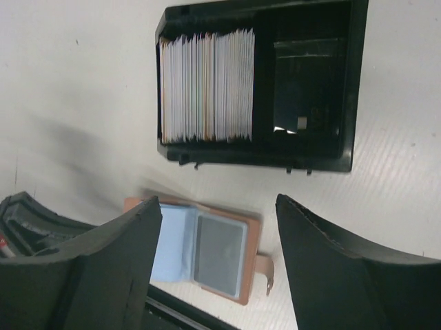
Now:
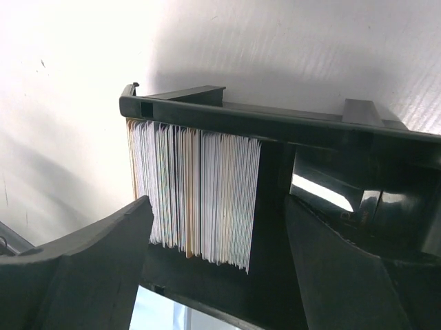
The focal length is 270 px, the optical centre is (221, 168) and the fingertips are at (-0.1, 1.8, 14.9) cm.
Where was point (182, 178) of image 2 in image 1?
[201, 76]
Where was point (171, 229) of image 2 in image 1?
[191, 120]
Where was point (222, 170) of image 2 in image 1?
[230, 60]
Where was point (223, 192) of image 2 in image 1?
[231, 77]
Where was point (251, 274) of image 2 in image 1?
[255, 137]
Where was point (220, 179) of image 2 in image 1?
[228, 68]
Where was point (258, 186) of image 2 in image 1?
[254, 63]
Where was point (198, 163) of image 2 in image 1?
[213, 60]
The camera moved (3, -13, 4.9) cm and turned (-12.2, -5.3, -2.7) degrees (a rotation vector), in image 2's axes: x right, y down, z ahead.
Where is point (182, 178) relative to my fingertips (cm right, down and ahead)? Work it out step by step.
Same point in image 1: (201, 76)
Lens distortion: small
Without the rotation = (201, 76) rotated by (12.2, 5.3, 2.7) degrees = (232, 6)
Parallax in y = 6 - 178 = -172 px
Pixels from centre = 6 - 168 = -162 px
Depth = (focal length * move down - pixels from centre * move ahead) / parallax = (270 * (-13) - (-162) * 4.9) / (-172) = (-3510 - (-793.8)) / (-172) = -2716.2 / (-172) = 15.8 cm
Right of the camera = (x - centre x) * depth / focal length = (182 - 221) * 15.8 / 270 = -2.3 cm
Down from the camera = (y - centre y) * depth / focal length = (178 - 168) * 15.8 / 270 = 0.6 cm
From the fingertips = (right, down, depth) - fingertips = (-2.3, 0.6, 15.8) - (-0.1, 1.8, 14.9) = (-2.2, -1.2, 0.9) cm
Between the fingers? maybe
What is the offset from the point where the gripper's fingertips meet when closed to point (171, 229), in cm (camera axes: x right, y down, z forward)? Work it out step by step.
Same point in image 1: (191, 120)
Lens distortion: small
Without the rotation = (191, 120) rotated by (12.2, 5.3, 2.7) degrees = (219, 57)
Parallax in y = 57 - 229 = -172 px
Pixels from centre = 57 - 168 = -111 px
Depth = (focal length * move down - pixels from centre * move ahead) / parallax = (270 * (-13) - (-111) * 4.9) / (-172) = (-3510 - (-543.9)) / (-172) = -2966.1 / (-172) = 17.2 cm
Right of the camera = (x - centre x) * depth / focal length = (171 - 221) * 17.2 / 270 = -3.2 cm
Down from the camera = (y - centre y) * depth / focal length = (229 - 168) * 17.2 / 270 = 3.9 cm
From the fingertips = (right, down, depth) - fingertips = (-3.2, 3.9, 17.2) - (-0.1, 1.8, 14.9) = (-3.1, 2.1, 2.3) cm
Between the fingers? no
